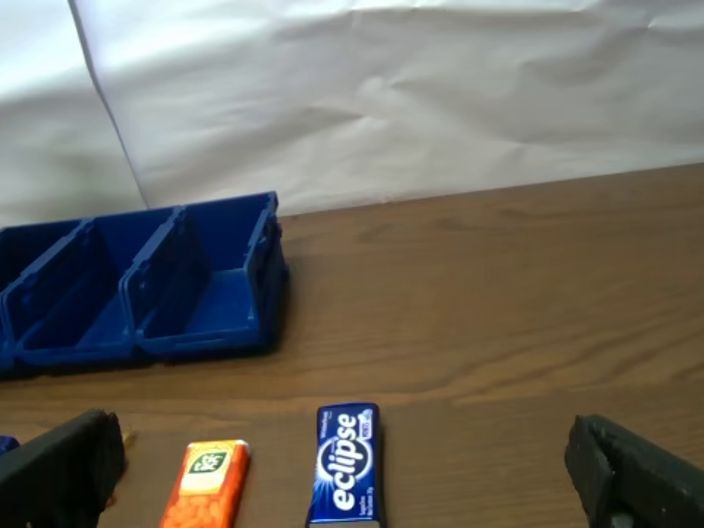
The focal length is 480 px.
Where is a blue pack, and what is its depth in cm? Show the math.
Position in the image: (346, 500)
Endpoints: (316, 465), (382, 465)
Size in pixels = 382 - 316 = 66 px
Actual size ≈ 3.5 cm
Depth = focal length * actual size / size in pixels = 480 * 3.5 / 66 = 25.5 cm
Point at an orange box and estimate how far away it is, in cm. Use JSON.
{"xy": [210, 483], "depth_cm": 26.9}
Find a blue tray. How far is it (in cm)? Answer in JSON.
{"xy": [128, 286], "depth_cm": 36.1}
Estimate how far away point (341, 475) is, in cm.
25.1
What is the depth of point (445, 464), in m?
0.280
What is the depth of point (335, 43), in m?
0.509
